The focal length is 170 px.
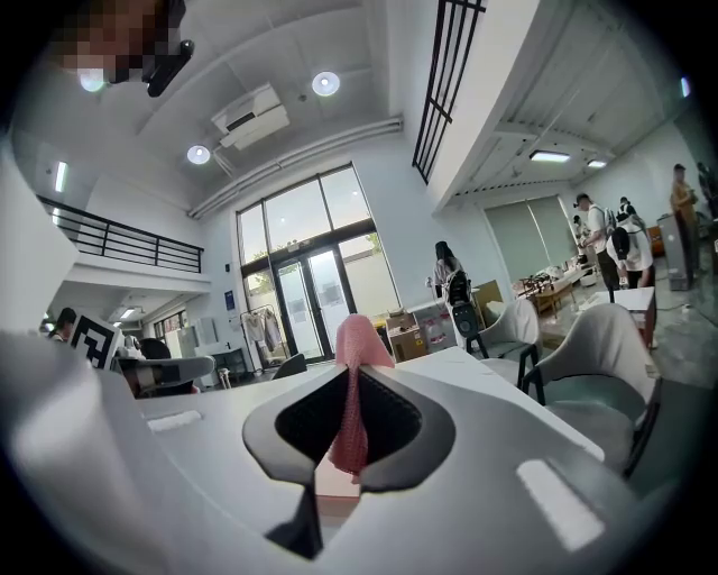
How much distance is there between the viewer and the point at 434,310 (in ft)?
7.806

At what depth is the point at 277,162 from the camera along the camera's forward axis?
10.043ft

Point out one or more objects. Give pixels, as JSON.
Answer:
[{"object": "cloth", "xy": [353, 394]}]

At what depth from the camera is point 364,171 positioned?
3.223m

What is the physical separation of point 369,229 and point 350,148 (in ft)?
6.538

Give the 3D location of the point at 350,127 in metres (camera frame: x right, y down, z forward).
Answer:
(-0.145, -3.510, 3.050)

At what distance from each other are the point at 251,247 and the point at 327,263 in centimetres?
199.3

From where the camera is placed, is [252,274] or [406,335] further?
[252,274]

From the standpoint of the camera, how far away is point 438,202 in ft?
8.376

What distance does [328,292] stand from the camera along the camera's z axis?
3.398 metres

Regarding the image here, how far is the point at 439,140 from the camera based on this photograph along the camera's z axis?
202.0 centimetres

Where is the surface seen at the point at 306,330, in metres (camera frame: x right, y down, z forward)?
(-1.030, 0.973, 3.356)

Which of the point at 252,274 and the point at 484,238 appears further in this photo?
the point at 252,274

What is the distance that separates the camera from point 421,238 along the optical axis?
2934 mm

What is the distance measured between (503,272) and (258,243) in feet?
17.256

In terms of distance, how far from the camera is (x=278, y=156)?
9.898 ft

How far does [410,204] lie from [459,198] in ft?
3.379

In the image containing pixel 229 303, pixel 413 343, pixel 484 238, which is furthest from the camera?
pixel 229 303
